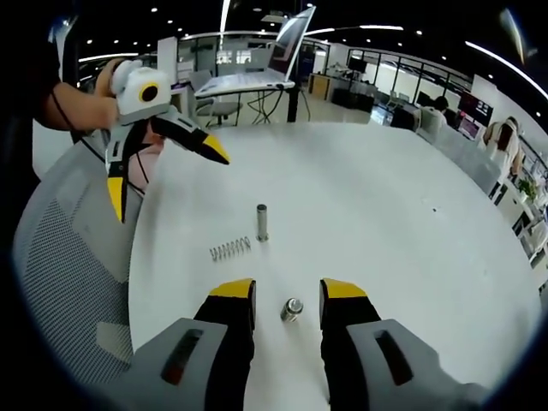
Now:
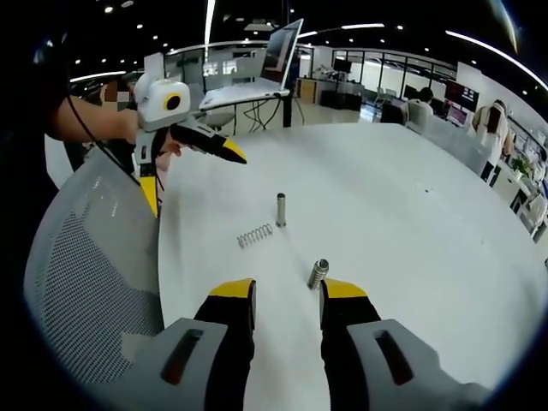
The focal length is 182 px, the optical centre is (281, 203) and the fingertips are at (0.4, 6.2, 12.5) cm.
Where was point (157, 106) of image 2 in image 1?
[132, 97]
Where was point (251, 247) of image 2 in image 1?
[225, 261]
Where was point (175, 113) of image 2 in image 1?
[151, 105]
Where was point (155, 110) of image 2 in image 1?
[130, 101]
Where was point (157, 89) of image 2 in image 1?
[133, 78]
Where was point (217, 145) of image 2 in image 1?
[198, 142]
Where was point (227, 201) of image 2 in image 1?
[209, 203]
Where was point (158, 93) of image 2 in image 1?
[134, 83]
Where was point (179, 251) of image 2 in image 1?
[152, 255]
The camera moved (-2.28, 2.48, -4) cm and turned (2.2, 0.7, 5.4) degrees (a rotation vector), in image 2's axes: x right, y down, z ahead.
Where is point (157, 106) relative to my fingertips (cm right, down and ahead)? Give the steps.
Same point in image 1: (132, 97)
Lens distortion: too large to triangulate
Depth by eye ~ 15.0 cm
Right of the camera ~ -14.2 cm
Down from the camera ~ -11.1 cm
Offset = (right, down, depth) - fingertips = (-14.2, -11.1, 15.0) - (0.4, 6.2, 12.5) = (-14.6, -17.3, 2.5) cm
Between the fingers? no
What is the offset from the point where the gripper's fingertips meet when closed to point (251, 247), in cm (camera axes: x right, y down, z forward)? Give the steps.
Same point in image 1: (225, 261)
Lens distortion: too large to triangulate
Depth by eye ~ 24.8 cm
Right of the camera ~ -4.1 cm
Down from the camera ~ 6.3 cm
Offset = (right, down, depth) - fingertips = (-4.1, 6.3, 24.8) - (0.4, 6.2, 12.5) = (-4.5, 0.1, 12.3) cm
Between the fingers? no
